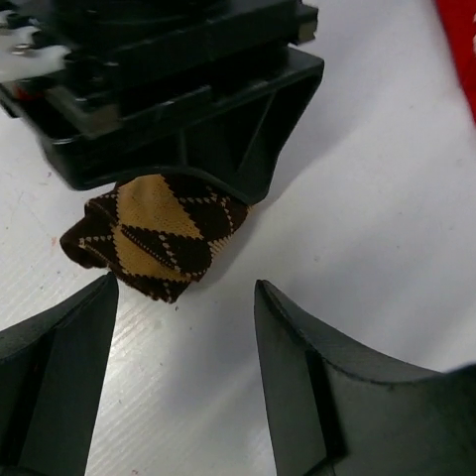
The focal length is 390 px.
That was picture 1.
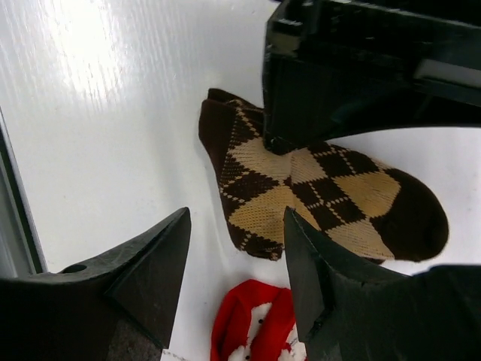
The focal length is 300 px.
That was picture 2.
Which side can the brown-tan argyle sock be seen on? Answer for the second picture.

Right.

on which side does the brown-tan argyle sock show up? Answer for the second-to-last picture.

Left.

